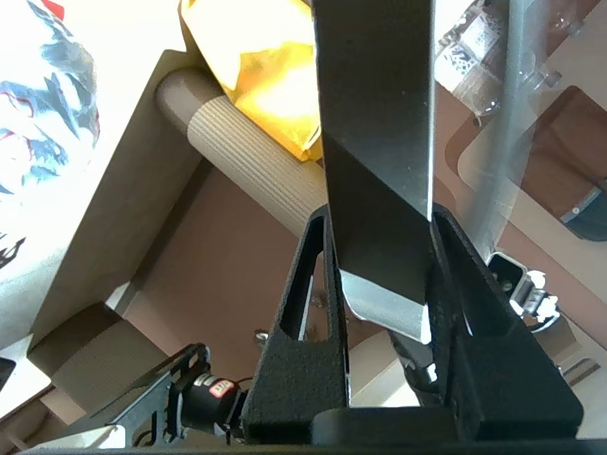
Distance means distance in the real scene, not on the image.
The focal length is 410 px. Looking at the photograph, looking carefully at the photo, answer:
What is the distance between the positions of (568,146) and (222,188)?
86.5cm

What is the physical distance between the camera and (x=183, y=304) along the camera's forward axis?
4.417ft

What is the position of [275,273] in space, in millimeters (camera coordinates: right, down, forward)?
(-79, 132, 1180)

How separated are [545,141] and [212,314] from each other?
3.430ft

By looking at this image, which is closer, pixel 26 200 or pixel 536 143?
pixel 26 200

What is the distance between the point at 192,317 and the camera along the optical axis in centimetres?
134.6

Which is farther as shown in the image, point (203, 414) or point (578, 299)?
point (578, 299)

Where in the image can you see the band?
[379, 158]

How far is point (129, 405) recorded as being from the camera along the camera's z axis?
0.521 m

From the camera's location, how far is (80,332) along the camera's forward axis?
120.7 centimetres

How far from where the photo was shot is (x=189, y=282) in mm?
1312

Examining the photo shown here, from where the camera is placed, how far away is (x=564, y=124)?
2.719 ft

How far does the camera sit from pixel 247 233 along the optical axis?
1179 mm

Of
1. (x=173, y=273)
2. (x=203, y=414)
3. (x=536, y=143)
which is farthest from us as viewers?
(x=173, y=273)

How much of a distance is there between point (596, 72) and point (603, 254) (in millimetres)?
403

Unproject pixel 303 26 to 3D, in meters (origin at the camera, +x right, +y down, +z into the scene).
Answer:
(0.000, -0.324, 0.664)

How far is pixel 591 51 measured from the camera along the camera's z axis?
78.5 centimetres

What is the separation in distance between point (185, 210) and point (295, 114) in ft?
2.055
